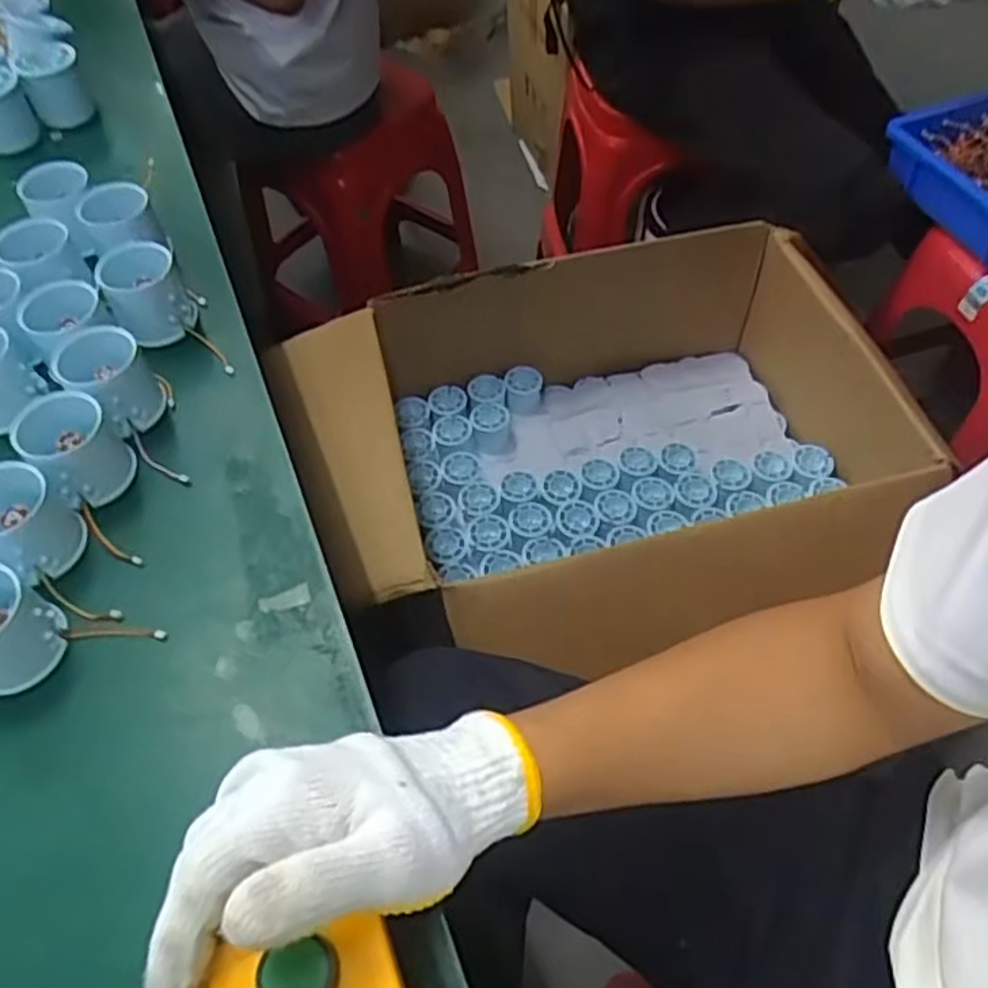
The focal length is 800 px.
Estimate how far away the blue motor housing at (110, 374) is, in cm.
51.9
